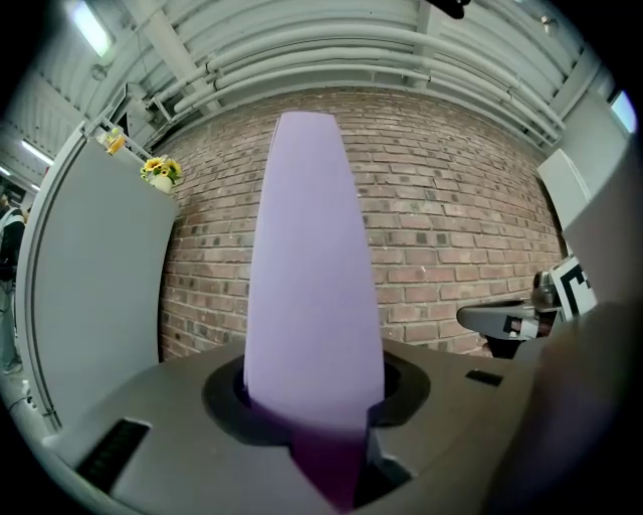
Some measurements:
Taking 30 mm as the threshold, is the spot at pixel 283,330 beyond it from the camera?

yes

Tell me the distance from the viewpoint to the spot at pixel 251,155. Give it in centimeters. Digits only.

63.0

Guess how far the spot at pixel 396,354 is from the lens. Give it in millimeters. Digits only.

61

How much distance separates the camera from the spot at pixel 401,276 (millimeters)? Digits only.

428

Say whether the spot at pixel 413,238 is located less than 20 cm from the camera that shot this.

no

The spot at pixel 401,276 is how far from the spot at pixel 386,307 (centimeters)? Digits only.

10.5

